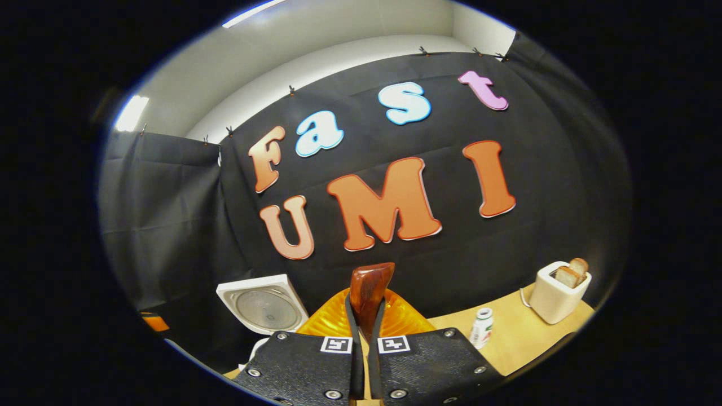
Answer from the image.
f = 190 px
Operator: Could you check which is nearer to the camera, the spoon handle near (369, 290) or the cooker lid near (265, 304)?
Robot: The spoon handle.
Operator: Is it the case that the surface at (279, 245) is closer to the camera than the surface at (346, 151)? (Y/N)
Robot: N.
Operator: Where along the depth axis is the surface at (274, 181), counting from the camera (cm)? Say it as you would aloud.
Robot: Seventy-eight centimetres.
